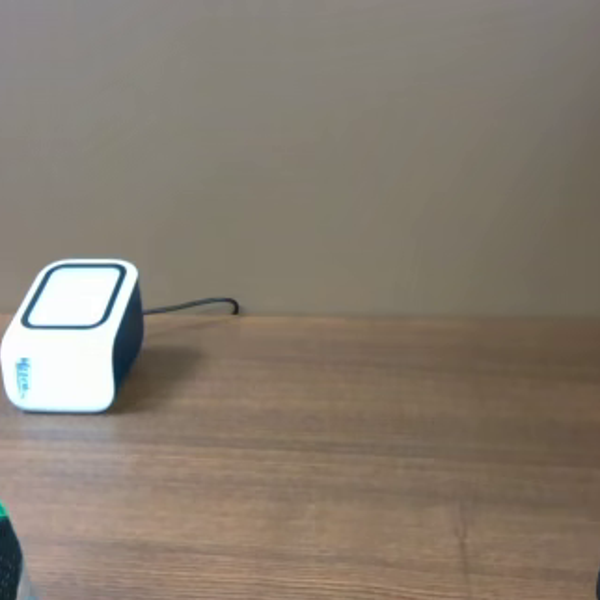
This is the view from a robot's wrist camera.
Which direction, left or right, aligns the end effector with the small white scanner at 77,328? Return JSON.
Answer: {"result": "left"}
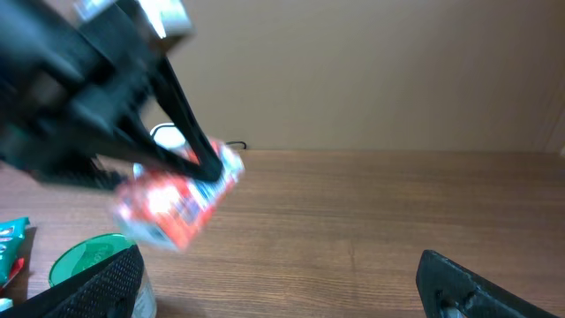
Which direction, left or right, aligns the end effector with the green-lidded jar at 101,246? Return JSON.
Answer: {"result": "left"}
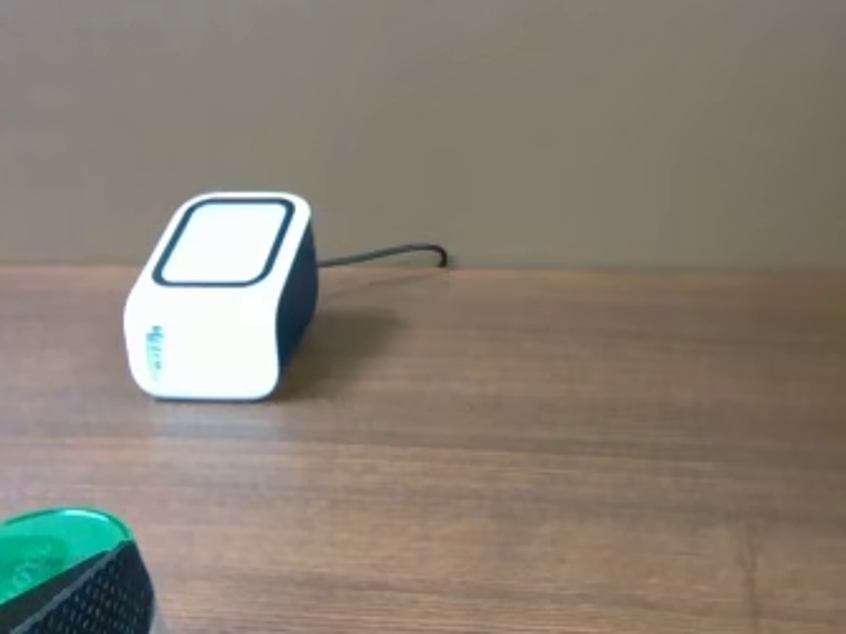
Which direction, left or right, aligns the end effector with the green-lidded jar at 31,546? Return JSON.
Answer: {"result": "left"}
